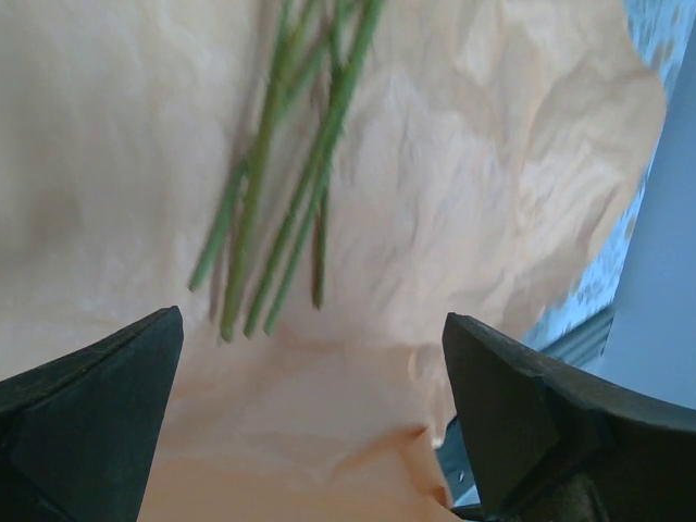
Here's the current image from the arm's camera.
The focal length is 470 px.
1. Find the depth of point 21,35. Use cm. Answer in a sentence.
Measured from the camera, point 21,35 is 13.9 cm away.
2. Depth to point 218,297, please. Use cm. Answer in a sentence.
In this image, the depth of point 218,297 is roughly 22.6 cm.
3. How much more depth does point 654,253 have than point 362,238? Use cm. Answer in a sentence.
Relative to the camera, point 654,253 is deeper than point 362,238 by 45.4 cm.
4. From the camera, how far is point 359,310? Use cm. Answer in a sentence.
The distance between the camera and point 359,310 comes out to 30.3 cm.
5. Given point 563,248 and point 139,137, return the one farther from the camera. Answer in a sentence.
Depth comparison of point 563,248 and point 139,137: the farther is point 563,248.
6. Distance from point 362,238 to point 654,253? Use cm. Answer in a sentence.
The distance of point 654,253 from point 362,238 is about 64.4 cm.
